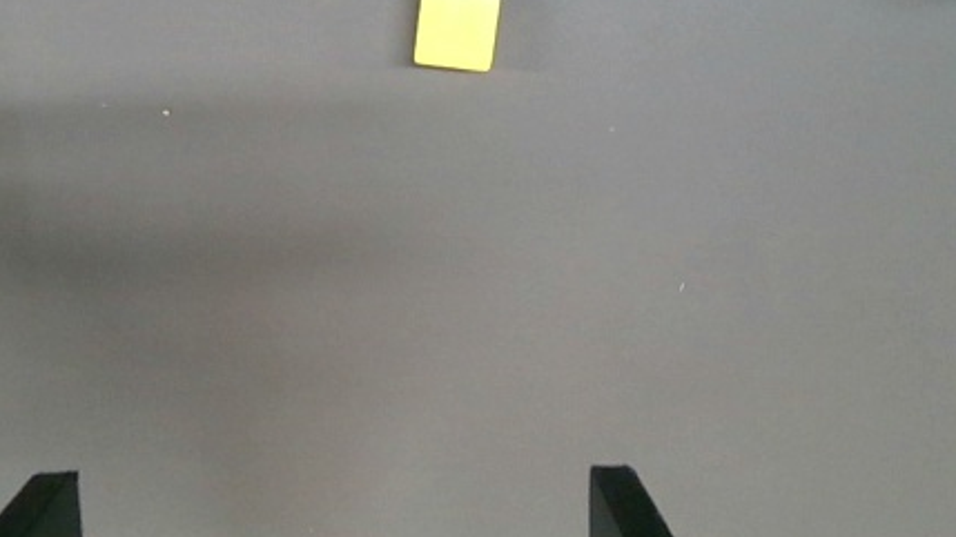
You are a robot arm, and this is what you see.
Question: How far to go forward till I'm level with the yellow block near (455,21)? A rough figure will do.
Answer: Approx. 40 cm.

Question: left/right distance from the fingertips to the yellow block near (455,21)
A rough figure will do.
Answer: Maybe 5 cm to the right.

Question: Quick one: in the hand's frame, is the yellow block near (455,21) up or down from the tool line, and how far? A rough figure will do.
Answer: Go 11 cm up.

